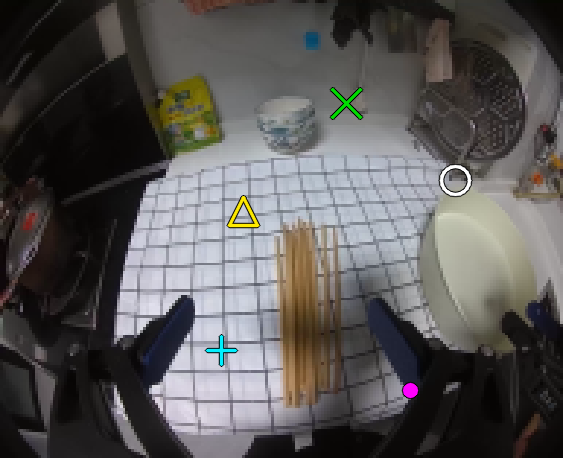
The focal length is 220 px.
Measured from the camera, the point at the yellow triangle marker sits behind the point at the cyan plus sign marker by 116 mm.
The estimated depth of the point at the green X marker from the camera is 458 mm.
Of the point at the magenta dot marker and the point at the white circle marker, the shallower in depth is the point at the magenta dot marker.
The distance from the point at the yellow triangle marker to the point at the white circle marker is 519 mm.
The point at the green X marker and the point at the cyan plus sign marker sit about 587 mm from each other.
